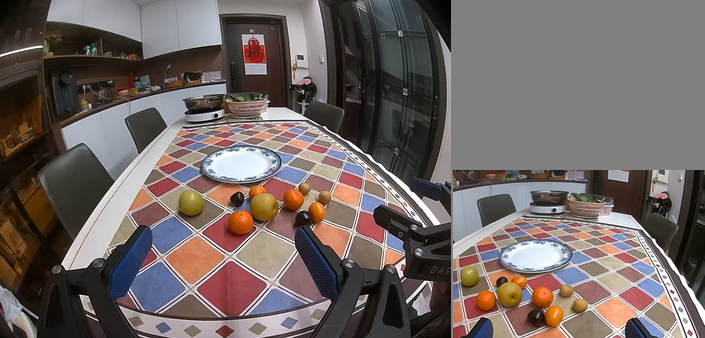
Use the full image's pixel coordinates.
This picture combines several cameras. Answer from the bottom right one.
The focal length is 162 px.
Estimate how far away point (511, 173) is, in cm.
217.1
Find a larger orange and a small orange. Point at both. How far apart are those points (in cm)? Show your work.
Larger orange: pixel (542, 296), depth ≈ 29.3 cm
Small orange: pixel (554, 315), depth ≈ 25.9 cm
Difference in the image plane ≈ 3.4 cm
Depth difference = 29.3 - 25.9 = 3.4 cm
Total distance = sqrt(difference in the image plane^2 + depth difference^2) = sqrt(3.4^2 + 3.4^2) = 4.8 cm
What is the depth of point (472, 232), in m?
1.283
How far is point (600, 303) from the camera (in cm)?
32.2
